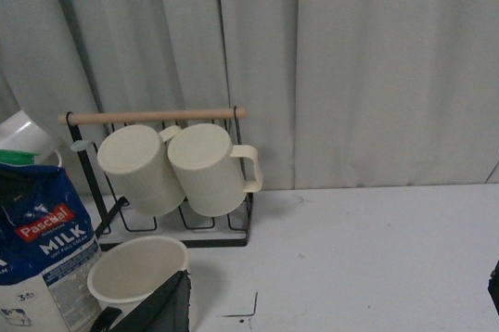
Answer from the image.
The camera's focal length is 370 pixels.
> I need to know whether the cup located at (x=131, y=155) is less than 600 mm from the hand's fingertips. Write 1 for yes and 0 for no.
1
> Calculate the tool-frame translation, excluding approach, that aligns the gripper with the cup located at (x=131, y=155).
left by 194 mm, down by 104 mm
